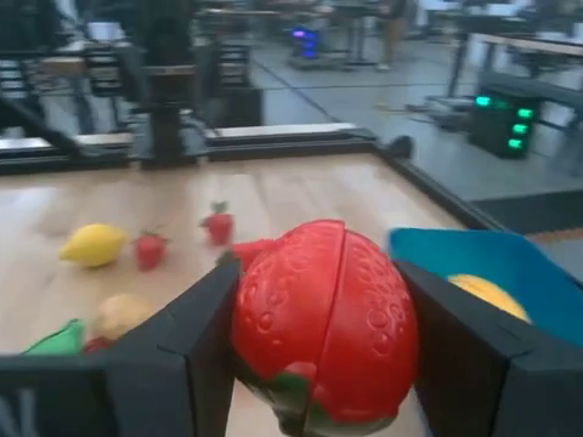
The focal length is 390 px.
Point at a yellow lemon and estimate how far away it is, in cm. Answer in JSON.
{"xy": [91, 249], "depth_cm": 39.1}
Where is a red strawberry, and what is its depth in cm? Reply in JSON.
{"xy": [150, 244], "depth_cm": 40.4}
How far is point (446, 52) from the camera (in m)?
4.586
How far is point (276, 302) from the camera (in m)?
0.077
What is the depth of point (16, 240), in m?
0.449
